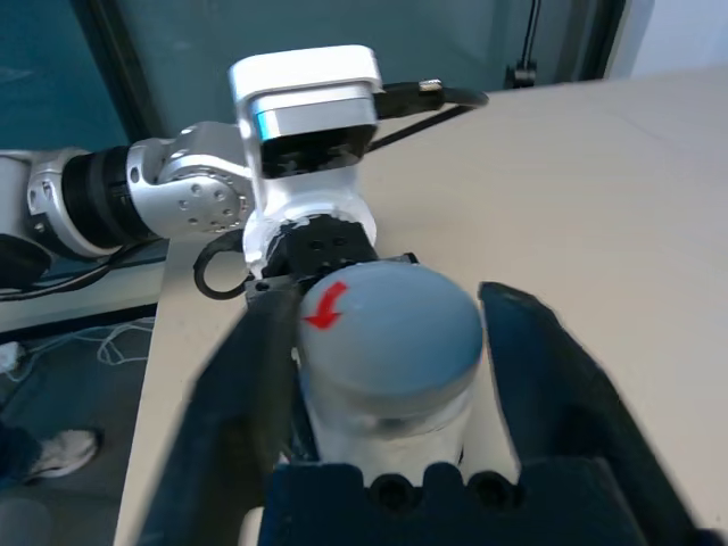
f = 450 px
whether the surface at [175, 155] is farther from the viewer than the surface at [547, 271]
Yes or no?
No
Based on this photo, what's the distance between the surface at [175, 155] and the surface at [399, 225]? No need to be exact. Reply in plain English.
It's about 10 inches.
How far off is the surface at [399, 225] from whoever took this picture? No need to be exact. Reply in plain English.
The surface at [399, 225] sits about 18 inches away.
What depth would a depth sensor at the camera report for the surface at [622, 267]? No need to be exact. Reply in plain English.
Around 16 inches.
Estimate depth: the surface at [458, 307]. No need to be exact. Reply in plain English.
Somewhere near 5 inches.
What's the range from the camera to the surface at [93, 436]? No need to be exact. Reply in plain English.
Somewhere near 39 inches.
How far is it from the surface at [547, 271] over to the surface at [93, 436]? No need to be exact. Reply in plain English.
About 40 inches.
